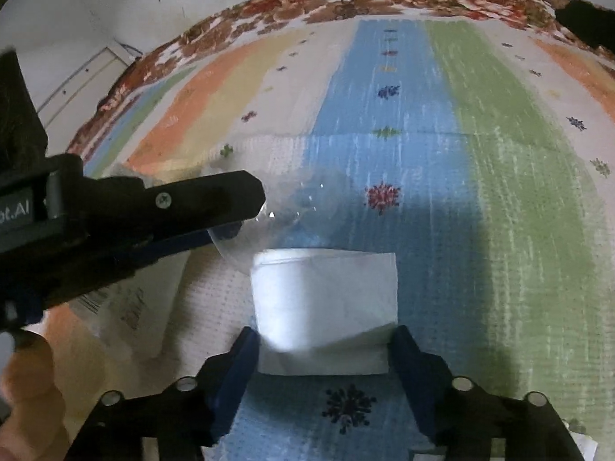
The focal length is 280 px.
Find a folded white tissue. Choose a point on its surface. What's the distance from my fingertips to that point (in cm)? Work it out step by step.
Where the fingertips would meet: at (326, 340), depth ≈ 12.9 cm
Folded white tissue: at (324, 315), depth ≈ 11.4 cm
Ahead = object depth - fingertip depth = 11.4 - 12.9 = -1.5 cm
Right of the fingertips ≈ -0.1 cm
Down from the fingertips ≈ -1.5 cm
Distance = sqrt(ahead^2 + right^2 + down^2) = sqrt((-1.5)^2 + (-0.1)^2 + (-1.5)^2) = 2.1 cm
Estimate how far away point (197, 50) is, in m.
0.561
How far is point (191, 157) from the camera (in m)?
0.246
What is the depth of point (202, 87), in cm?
35.9
